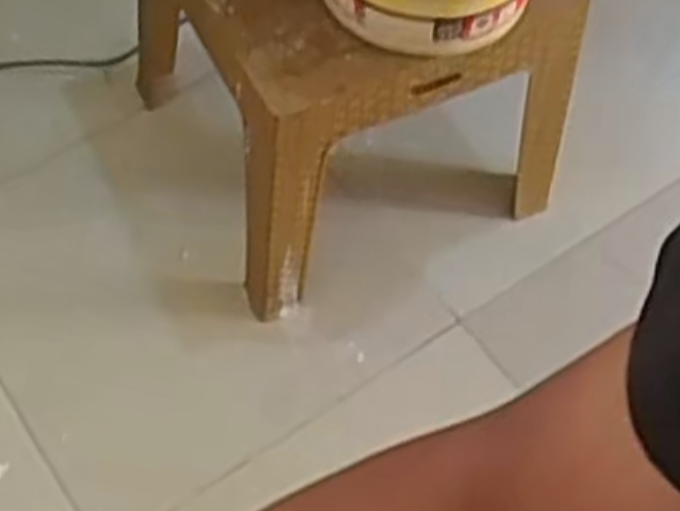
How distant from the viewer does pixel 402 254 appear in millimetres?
1757

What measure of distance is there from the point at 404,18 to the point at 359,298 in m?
0.515

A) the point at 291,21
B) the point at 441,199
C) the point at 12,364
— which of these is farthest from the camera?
the point at 441,199

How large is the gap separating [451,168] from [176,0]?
556 millimetres

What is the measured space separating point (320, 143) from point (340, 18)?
154mm

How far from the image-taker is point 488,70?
1473 millimetres

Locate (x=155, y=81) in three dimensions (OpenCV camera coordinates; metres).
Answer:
(-0.295, -0.278, 1.831)

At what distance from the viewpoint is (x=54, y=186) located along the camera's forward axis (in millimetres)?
1688

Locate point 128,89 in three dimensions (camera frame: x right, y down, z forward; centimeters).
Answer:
(-33.9, -26.5, 183.1)

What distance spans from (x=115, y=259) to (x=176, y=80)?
1.128 feet

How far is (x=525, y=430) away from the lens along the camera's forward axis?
390mm

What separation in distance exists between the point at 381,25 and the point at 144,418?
650 millimetres

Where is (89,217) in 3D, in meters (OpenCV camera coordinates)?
(-0.366, -0.055, 1.678)

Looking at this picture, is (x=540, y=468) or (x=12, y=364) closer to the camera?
(x=540, y=468)

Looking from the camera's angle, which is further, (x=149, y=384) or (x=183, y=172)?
(x=183, y=172)

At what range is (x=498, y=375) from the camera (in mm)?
1653

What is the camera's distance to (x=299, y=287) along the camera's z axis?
5.521ft

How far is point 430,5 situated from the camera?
1.308 m

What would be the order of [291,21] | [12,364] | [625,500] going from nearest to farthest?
1. [625,500]
2. [291,21]
3. [12,364]

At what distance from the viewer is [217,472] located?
1618 mm

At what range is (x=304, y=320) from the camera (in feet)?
5.582

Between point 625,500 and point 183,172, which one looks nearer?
point 625,500

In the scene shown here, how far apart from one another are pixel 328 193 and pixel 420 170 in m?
0.160
